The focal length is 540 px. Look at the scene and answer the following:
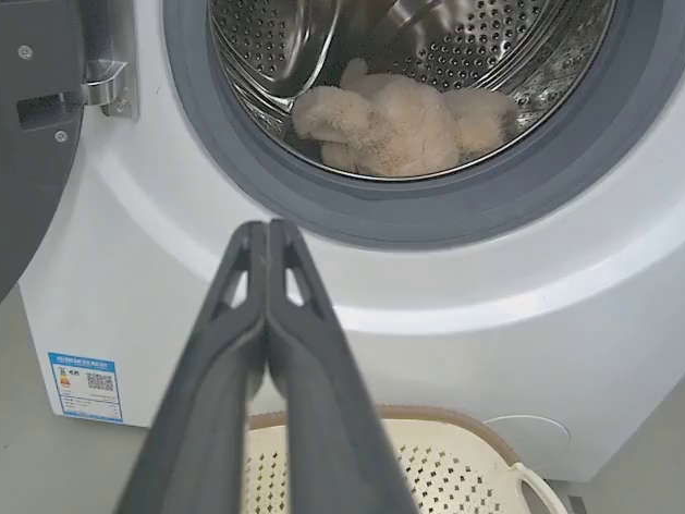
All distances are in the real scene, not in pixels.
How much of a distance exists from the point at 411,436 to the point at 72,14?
464 mm

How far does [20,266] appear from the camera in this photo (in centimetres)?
33.5

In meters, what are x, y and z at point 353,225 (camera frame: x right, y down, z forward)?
(0.005, -0.025, 0.433)

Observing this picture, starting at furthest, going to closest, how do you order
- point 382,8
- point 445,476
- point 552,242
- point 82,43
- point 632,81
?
1. point 382,8
2. point 445,476
3. point 552,242
4. point 632,81
5. point 82,43

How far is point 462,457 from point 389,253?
23.0 centimetres

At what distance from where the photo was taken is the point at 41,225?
32.9 cm

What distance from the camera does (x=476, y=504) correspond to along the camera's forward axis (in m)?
0.548

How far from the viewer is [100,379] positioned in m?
0.532

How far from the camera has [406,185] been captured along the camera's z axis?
1.617 ft

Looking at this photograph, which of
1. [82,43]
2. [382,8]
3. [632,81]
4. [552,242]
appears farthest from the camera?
[382,8]

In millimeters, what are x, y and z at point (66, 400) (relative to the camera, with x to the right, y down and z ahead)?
(-301, 156, 557)

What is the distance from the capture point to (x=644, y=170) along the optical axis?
40.4cm

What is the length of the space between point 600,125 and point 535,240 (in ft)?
0.330

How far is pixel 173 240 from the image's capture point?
0.426 m

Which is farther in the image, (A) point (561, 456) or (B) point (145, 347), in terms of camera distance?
(A) point (561, 456)

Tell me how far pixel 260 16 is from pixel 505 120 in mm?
362

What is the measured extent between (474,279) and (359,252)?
0.329ft

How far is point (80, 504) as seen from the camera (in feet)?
1.792

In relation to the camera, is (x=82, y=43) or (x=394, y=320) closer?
(x=82, y=43)

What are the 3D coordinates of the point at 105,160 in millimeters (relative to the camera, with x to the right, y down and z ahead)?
(-182, -72, 378)

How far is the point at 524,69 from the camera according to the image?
2.420 feet

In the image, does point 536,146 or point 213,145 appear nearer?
point 213,145

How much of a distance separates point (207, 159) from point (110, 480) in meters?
0.391
